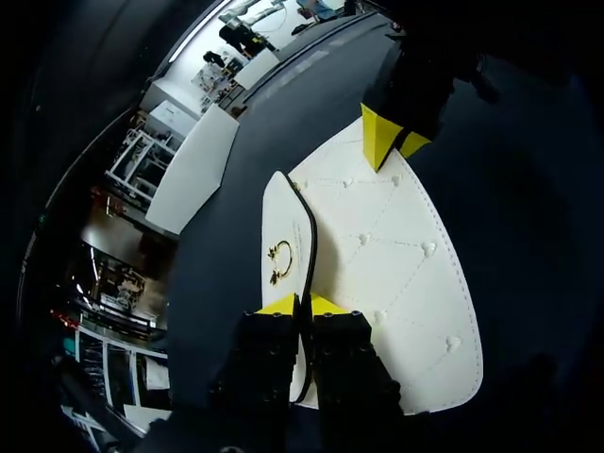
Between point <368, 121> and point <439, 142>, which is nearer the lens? point <368, 121>
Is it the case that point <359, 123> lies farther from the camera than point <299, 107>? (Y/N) N
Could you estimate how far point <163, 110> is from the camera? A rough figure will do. 133 inches
